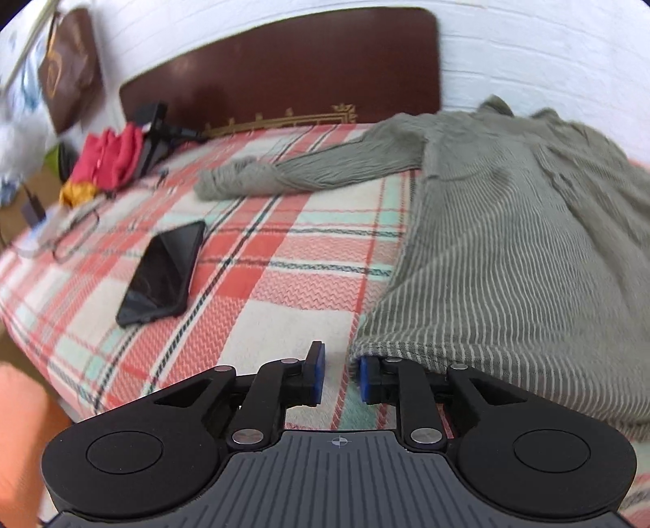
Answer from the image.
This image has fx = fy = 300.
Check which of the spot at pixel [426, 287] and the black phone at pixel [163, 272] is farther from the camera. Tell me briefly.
Looks like the black phone at pixel [163, 272].

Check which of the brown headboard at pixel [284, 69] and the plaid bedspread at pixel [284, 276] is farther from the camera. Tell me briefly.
Looks like the brown headboard.

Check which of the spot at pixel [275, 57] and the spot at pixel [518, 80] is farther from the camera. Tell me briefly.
Looks like the spot at pixel [275, 57].

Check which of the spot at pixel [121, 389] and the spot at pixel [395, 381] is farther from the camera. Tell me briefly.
Looks like the spot at pixel [121, 389].

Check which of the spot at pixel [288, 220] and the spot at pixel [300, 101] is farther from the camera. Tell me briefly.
Looks like the spot at pixel [300, 101].

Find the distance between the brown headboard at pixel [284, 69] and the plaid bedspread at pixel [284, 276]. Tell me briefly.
I'd say 48.6 cm.

